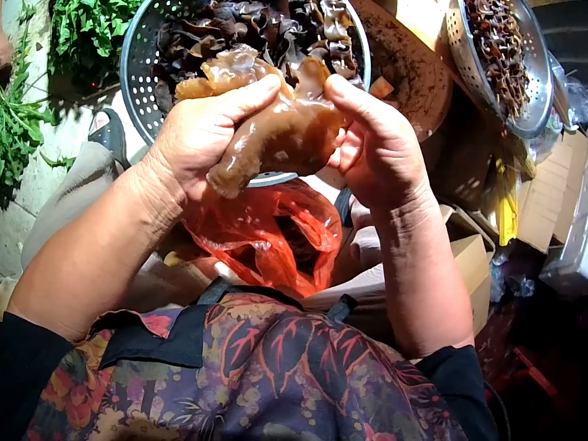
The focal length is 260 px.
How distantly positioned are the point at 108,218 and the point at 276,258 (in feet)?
1.215

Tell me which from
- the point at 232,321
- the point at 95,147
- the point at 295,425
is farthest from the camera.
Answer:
the point at 95,147

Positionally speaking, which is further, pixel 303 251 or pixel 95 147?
pixel 303 251

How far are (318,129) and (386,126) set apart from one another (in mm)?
57

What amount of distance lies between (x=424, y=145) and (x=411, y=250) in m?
0.662

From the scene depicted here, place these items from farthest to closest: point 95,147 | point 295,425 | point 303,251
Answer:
1. point 303,251
2. point 95,147
3. point 295,425

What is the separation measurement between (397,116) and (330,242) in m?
0.345

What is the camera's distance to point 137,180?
161mm

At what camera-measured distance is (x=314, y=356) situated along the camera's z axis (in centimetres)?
17.8

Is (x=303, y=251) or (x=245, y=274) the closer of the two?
(x=245, y=274)

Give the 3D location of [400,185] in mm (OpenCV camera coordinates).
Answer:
(83, -25, 190)

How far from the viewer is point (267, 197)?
1.621 feet

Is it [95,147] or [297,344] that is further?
[95,147]

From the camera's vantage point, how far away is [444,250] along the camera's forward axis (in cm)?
21.2

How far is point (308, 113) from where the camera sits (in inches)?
7.44

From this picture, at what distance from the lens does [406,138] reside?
0.567ft

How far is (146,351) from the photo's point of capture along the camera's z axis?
0.156 m

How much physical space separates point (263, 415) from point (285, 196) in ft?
1.244

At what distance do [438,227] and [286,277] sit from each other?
36.1cm

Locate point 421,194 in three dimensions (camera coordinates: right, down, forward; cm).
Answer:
(10.4, -1.9, 19.3)

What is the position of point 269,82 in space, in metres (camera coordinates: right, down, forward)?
(-0.016, -0.102, 0.173)

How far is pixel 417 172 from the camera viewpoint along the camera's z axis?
0.184 m

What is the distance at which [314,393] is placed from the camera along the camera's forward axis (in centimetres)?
16.7
